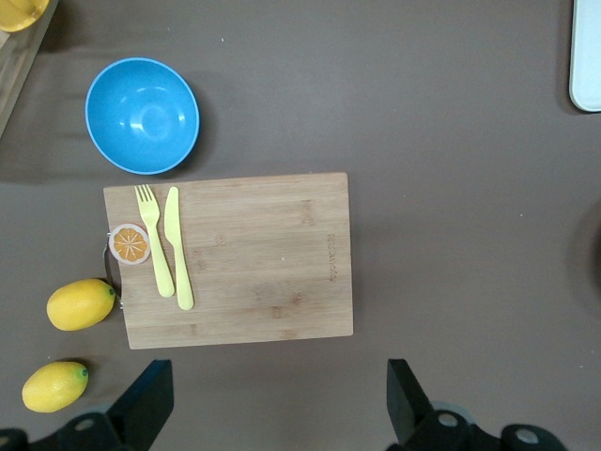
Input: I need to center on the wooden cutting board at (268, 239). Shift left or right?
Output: Looks like left.
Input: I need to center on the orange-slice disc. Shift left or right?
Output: Looks like left.
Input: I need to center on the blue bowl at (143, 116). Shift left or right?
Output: Looks like left.
